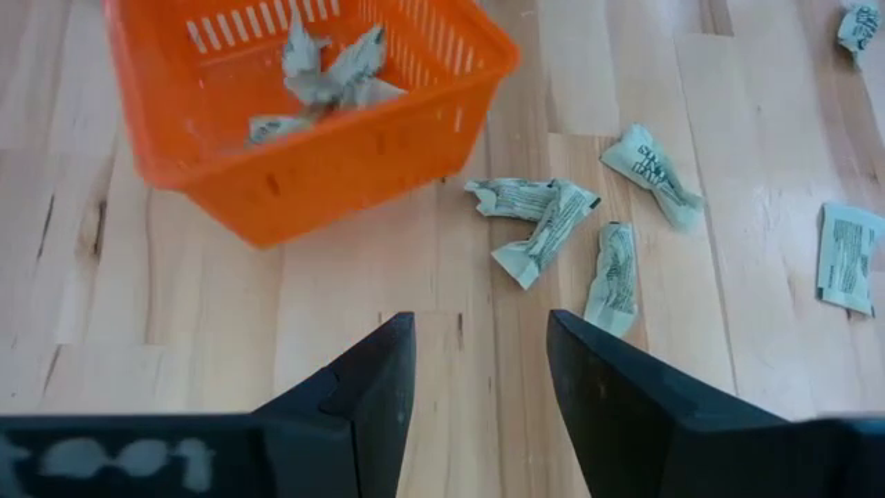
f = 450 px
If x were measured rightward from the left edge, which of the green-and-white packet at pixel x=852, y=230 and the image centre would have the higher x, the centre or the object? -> the object
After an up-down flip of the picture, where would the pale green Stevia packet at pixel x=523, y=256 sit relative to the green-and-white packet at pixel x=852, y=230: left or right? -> left
